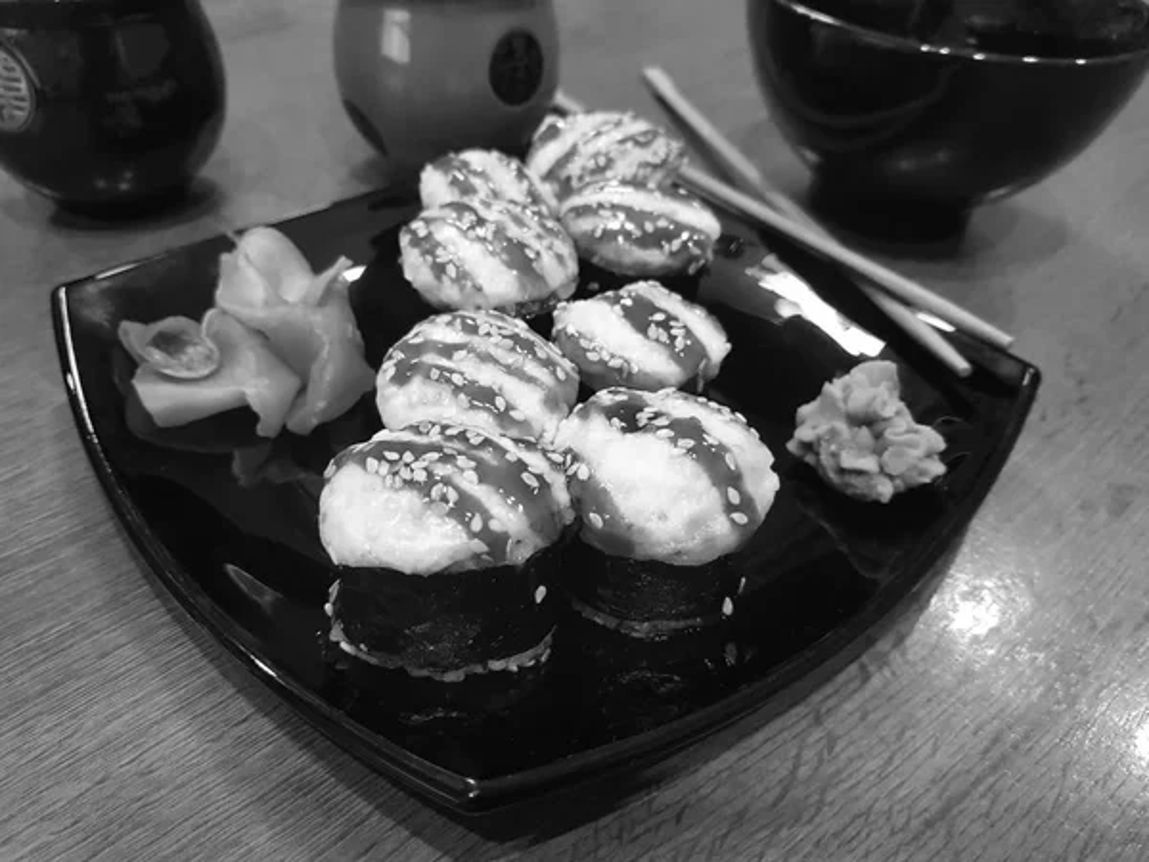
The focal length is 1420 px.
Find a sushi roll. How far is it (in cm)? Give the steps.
Position in the image: (445, 550)
Edges: (435, 424), (452, 680)
Size in the image = √((452 - 435)² + (680 - 424)²) = 257 px
Real size ≈ 5.0 cm
Depth = focal length · real size / size in the image = 1420 · 5.0 / 257 = 27.6 cm
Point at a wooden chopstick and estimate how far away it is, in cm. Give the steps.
Position in the image: (826, 246)
Edges: (554, 100), (1010, 341)
Size in the image = √((1010 - 554)² + (341 - 100)²) = 516 px
Real size ≈ 14.5 cm
Depth = focal length · real size / size in the image = 1420 · 14.5 / 516 = 39.9 cm
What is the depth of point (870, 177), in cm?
42.9
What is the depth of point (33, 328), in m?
0.384
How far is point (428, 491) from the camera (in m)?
0.274
